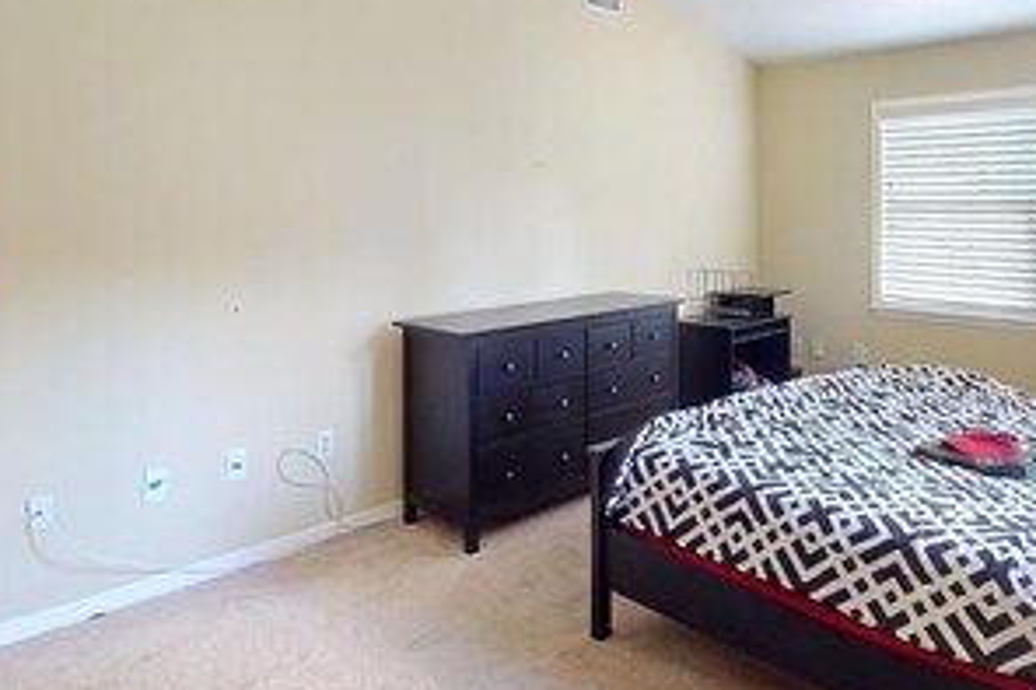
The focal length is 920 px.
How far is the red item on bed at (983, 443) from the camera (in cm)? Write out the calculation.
Opposite edges: (943, 444), (1022, 444)
Physical size ≈ 24.9 cm
Size in the image = 1022 - 943 = 79 px
Distance from the camera = focal length × physical size / size in the image = 920 × 24.9 / 79 = 290.0 cm
